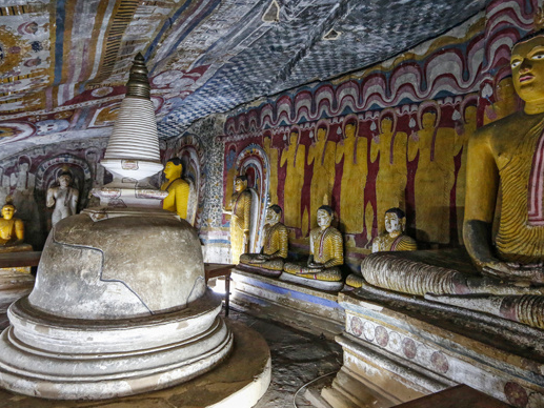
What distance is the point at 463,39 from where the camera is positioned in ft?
12.5

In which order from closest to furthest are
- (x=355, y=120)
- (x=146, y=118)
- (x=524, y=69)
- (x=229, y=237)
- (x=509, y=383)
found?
(x=509, y=383)
(x=524, y=69)
(x=146, y=118)
(x=355, y=120)
(x=229, y=237)

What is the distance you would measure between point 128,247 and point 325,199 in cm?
326

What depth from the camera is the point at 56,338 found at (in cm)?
274

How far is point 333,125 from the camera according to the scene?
556 cm

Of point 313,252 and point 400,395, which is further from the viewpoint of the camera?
point 313,252

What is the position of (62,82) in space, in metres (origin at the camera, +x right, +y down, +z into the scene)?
(-2.56, -1.51, 4.69)

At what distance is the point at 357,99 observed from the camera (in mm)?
5145

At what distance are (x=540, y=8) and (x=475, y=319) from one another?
7.68 ft

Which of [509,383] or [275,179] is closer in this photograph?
[509,383]

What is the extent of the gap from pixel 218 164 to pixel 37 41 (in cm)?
493

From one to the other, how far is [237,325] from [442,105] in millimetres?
3286

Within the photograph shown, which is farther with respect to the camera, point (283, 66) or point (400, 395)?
point (283, 66)

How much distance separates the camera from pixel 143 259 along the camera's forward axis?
2.92 m

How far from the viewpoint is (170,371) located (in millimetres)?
2843

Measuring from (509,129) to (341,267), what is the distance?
291 cm

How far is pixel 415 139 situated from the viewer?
14.4 feet

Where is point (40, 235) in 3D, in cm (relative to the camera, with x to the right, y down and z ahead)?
(-629, 80, 1080)

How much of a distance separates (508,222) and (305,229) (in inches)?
139

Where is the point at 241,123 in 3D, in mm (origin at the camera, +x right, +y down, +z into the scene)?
(-602, -1651, 7588)

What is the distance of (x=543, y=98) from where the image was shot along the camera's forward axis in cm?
257

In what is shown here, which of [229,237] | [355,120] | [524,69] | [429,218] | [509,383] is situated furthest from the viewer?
[229,237]

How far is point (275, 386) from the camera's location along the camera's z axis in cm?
326
